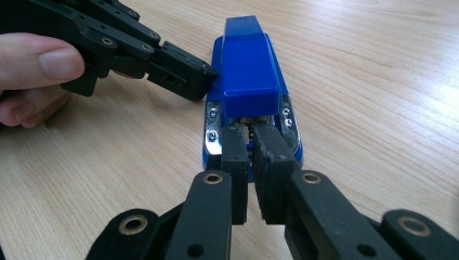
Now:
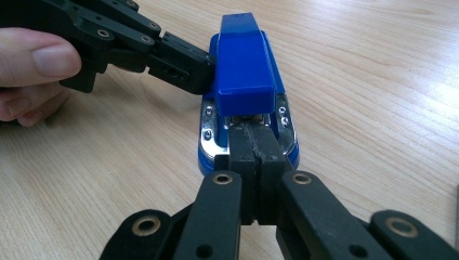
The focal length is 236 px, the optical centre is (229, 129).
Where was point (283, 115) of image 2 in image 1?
[286, 117]
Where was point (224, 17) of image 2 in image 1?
[228, 20]
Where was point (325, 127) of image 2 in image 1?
[329, 128]
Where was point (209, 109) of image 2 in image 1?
[213, 111]
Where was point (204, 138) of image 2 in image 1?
[208, 139]
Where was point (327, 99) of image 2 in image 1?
[330, 100]
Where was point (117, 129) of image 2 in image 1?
[122, 131]
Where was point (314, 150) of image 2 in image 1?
[318, 151]
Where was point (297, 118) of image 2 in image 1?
[300, 119]
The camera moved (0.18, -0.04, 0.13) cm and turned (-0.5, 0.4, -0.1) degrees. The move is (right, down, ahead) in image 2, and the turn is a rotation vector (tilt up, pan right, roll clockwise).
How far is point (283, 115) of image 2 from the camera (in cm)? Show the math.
Same point in image 1: (286, 117)
Lens distortion: small
Corrected for the turn = (286, 117) rotated by (0.5, -0.4, 0.1) degrees = (284, 115)
Parallax in x = 284 - 283 = 1 px, too small to triangulate
Estimated depth: about 12.4 cm
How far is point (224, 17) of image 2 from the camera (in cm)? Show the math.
Same point in image 1: (228, 20)
Lens distortion: small
Corrected for the turn = (228, 20) rotated by (0.5, -0.4, 0.1) degrees = (227, 17)
Parallax in x = 227 - 224 = 3 px, too small to triangulate
Estimated depth: about 16.5 cm
